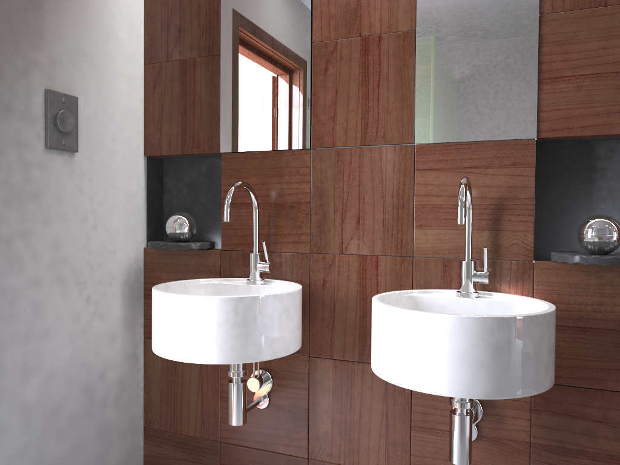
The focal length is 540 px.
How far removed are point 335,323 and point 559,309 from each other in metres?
0.62

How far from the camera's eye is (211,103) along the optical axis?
1.76 m

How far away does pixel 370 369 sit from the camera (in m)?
1.58

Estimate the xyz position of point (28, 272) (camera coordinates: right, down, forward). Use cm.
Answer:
(-76, 11, 145)

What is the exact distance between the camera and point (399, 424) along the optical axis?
1.55 metres

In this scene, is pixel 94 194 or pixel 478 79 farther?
pixel 94 194

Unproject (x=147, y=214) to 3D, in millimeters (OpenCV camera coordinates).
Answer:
(-573, -65, 1891)

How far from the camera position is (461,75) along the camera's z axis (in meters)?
1.46

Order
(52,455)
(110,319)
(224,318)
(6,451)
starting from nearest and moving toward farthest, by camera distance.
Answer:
(224,318)
(6,451)
(52,455)
(110,319)

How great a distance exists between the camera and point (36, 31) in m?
1.46

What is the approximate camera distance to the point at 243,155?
67.8 inches

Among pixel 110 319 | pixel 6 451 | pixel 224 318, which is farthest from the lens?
pixel 110 319

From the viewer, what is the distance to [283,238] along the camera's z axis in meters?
1.67

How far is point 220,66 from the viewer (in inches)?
68.6

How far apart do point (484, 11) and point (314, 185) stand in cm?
66

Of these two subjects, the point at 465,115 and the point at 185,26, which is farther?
the point at 185,26

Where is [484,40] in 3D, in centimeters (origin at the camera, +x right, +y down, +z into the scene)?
(46, -51, 143)

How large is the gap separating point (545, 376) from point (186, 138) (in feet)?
4.23

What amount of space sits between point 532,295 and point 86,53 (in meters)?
1.46

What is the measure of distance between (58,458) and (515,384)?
1.28 metres

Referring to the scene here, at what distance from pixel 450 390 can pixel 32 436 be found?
114 cm

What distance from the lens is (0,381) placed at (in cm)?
138

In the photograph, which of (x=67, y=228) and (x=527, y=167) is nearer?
(x=527, y=167)
